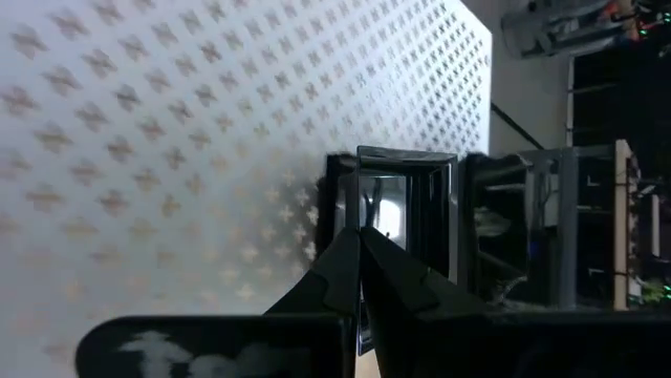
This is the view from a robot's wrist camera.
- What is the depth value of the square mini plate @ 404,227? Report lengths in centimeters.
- 15.8 centimeters
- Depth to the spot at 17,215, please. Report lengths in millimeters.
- 86 millimeters
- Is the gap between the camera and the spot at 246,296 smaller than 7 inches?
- yes
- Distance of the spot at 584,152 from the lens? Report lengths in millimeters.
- 2470 millimeters
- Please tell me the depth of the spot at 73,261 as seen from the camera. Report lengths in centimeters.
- 9.4 centimeters
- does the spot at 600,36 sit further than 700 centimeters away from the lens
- no
